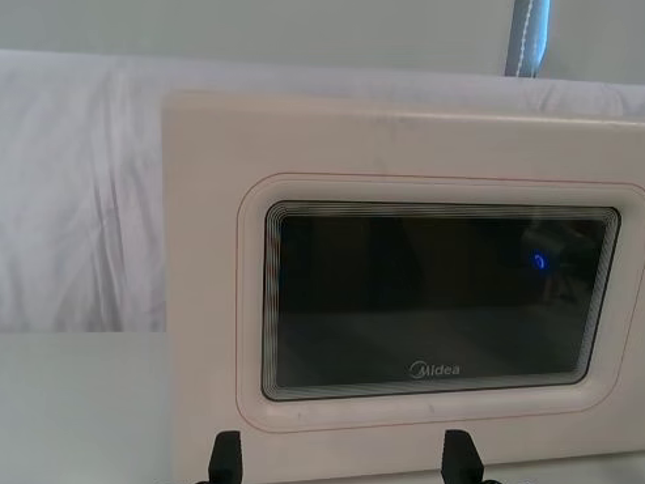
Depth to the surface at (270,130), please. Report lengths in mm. 266
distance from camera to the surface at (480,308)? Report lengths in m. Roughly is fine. 0.33
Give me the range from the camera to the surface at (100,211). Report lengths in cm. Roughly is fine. 62
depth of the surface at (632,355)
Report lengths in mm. 360
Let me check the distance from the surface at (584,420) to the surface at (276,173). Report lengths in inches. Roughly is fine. 11
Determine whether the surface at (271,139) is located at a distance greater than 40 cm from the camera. No.
